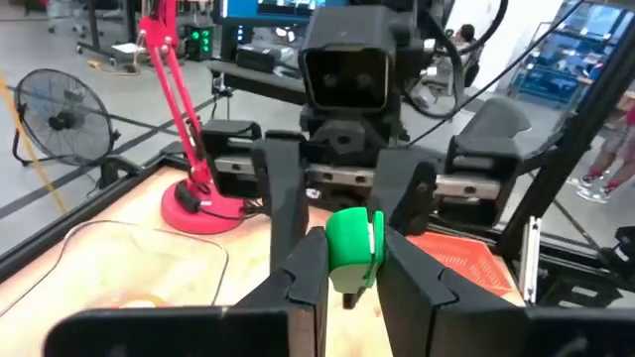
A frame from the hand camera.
Relative to the camera, the green tape at 353,247 sits at a depth of 93 mm.
In this image, the depth of the surface at 377,137 is roughly 193 mm.
Measured from the camera, the surface at 370,66 is 168 mm away.
Relative to the camera, the surface at 547,230 sits at a depth of 2608 mm.
